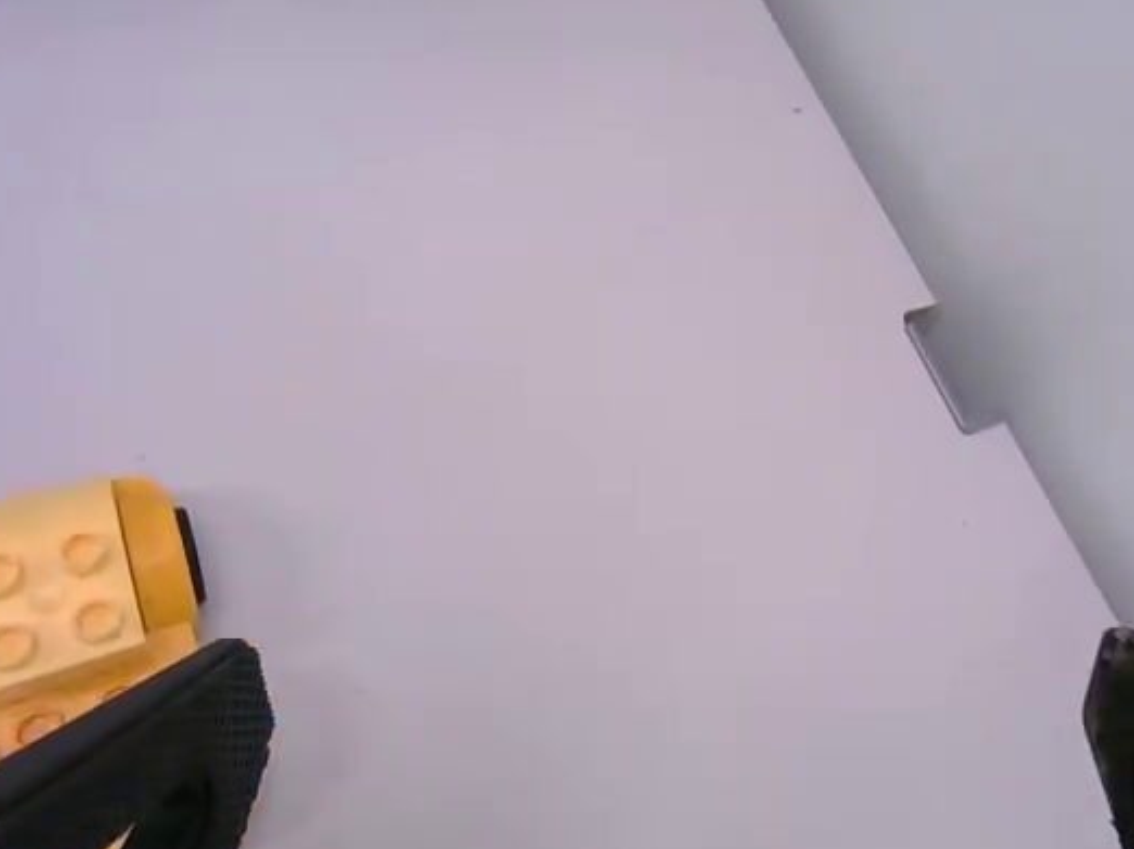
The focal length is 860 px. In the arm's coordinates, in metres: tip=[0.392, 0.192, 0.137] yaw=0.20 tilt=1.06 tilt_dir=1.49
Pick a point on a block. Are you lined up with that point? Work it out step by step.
Block: pixel (55, 609)
Going straight down, the gripper lands at: (400, 799)
Error right in the picture ≈ -0.085 m
Error up in the picture ≈ 0.033 m
Picture right, in the arm's axes = (cos(yaw), sin(yaw)) = (cos(0.20), sin(0.20)) = (0.980, 0.199)
Picture up, in the arm's axes = (-sin(yaw), cos(yaw)) = (-0.199, 0.980)
Move = error right × picture right + error up × picture up = -0.085 × (0.980, 0.199) + 0.033 × (-0.199, 0.980) = (-0.090, 0.015) m
Target = tip + move = (0.392, 0.192) + (-0.090, 0.015) = (0.302, 0.207) m
Length of the move = √((-0.090)² + 0.015²) = 0.091 m
Lined up (within 0.02 m)? 0.091 ≥ 0.02, so no
